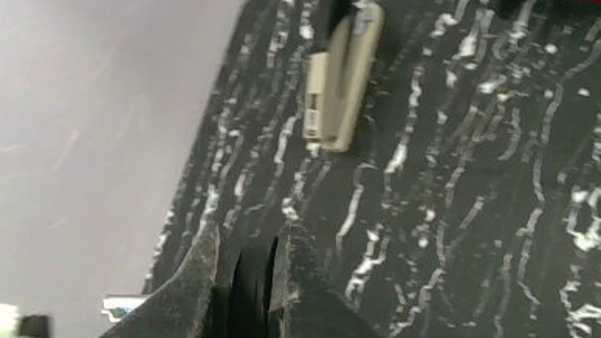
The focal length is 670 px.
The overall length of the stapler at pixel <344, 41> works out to 137 mm.
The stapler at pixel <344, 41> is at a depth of 636 mm.
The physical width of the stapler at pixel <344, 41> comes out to 59 mm.
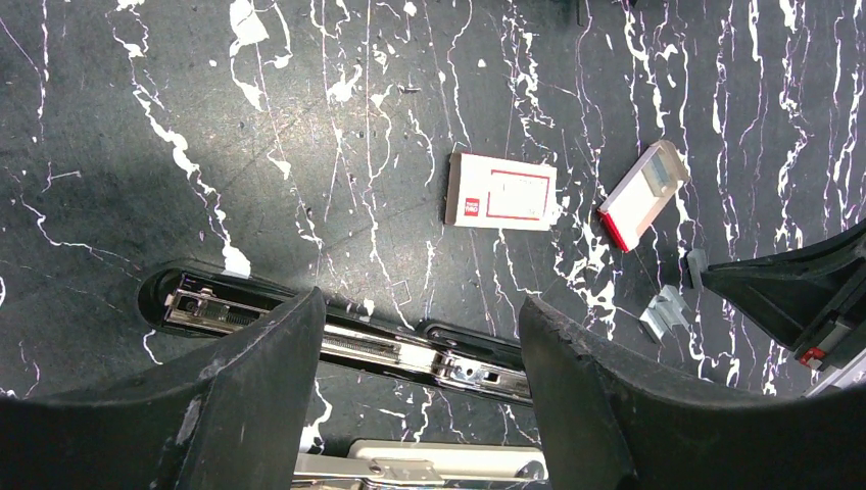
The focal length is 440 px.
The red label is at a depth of 242 mm.
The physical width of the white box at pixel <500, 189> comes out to 38 mm.
